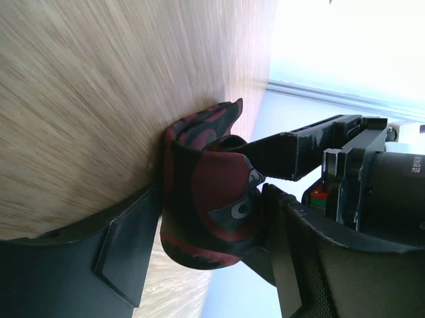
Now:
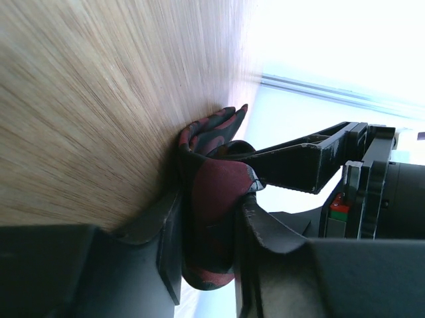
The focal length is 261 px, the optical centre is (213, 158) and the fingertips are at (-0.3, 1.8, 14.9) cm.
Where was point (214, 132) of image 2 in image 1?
[203, 125]
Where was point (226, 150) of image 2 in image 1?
[219, 144]
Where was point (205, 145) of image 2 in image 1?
[194, 139]
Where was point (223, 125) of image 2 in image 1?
[212, 118]
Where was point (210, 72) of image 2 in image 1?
[199, 76]
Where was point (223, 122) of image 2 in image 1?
[212, 115]
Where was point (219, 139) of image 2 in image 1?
[209, 133]
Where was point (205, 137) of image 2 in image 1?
[194, 132]
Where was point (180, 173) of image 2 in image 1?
[167, 167]
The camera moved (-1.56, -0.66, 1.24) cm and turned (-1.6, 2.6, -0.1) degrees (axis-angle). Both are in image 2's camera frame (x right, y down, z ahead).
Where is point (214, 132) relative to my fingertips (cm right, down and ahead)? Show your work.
Same point in image 1: (203, 125)
Lens distortion: small
Corrected for the turn = (203, 125) rotated by (1.6, -2.6, 0.1) degrees = (191, 117)
Parallax in x = 191 − 214 = -23 px
Pixels from centre = 191 − 213 = -22 px
Depth = (focal length × move right − pixels from centre × move ahead) ÷ parallax = (261 × (-1.56) − (-22) × 1.24) ÷ (-23) = (-407.16 − (-27.28)) ÷ (-23) = -379.88 ÷ (-23) = 16.5 cm
Right of the camera = (x − centre x) × depth ÷ focal length = (214 − 213) × 16.5 ÷ 261 = 0.1 cm
Down from the camera = (y − centre y) × depth ÷ focal length = (132 − 158) × 16.5 ÷ 261 = -1.6 cm
From the fingertips = (right, down, depth) − fingertips = (0.1, -1.6, 16.5) − (-0.3, 1.8, 14.9) = (0.4, -3.4, 1.6) cm
Is that point where the fingertips would close? no
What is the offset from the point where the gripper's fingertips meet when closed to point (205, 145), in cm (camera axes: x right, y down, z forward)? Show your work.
Same point in image 1: (194, 139)
Lens distortion: small
Corrected for the turn = (194, 139) rotated by (1.6, -2.6, 0.1) degrees = (182, 132)
Parallax in x = 182 − 205 = -23 px
Pixels from centre = 182 − 213 = -31 px
Depth = (focal length × move right − pixels from centre × move ahead) ÷ parallax = (261 × (-1.56) − (-31) × 1.24) ÷ (-23) = (-407.16 − (-38.44)) ÷ (-23) = -368.72 ÷ (-23) = 16.0 cm
Right of the camera = (x − centre x) × depth ÷ focal length = (205 − 213) × 16.0 ÷ 261 = -0.5 cm
Down from the camera = (y − centre y) × depth ÷ focal length = (145 − 158) × 16.0 ÷ 261 = -0.8 cm
From the fingertips = (right, down, depth) − fingertips = (-0.5, -0.8, 16.0) − (-0.3, 1.8, 14.9) = (-0.2, -2.6, 1.1) cm
Is that point where the fingertips would close? no
